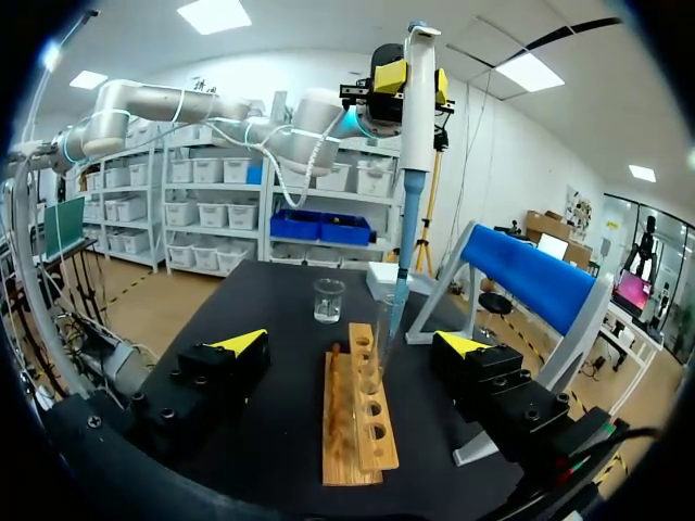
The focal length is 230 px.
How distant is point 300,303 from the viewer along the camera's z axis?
556mm

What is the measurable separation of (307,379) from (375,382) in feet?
0.504

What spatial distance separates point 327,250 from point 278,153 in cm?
186.8

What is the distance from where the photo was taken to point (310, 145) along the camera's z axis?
370 millimetres

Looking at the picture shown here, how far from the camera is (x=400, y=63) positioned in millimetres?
129

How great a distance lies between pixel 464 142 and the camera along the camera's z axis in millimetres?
2255

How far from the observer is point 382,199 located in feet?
6.212

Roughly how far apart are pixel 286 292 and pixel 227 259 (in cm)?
160.0

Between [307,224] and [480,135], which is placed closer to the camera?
[307,224]

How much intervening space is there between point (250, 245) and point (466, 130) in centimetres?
275.5

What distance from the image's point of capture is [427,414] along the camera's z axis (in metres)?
0.273

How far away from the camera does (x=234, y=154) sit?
203.4cm

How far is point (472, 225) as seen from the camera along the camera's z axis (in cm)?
37.4

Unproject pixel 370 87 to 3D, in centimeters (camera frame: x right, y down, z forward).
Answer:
(2.1, -18.4, 20.3)

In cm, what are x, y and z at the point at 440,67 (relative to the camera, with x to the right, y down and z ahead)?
(100.6, -212.9, 182.2)

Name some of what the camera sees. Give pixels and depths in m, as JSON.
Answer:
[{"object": "pipette", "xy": [412, 152], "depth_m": 0.149}]

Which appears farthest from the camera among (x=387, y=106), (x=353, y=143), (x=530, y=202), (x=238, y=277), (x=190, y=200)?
(x=530, y=202)

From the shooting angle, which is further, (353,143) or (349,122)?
(353,143)
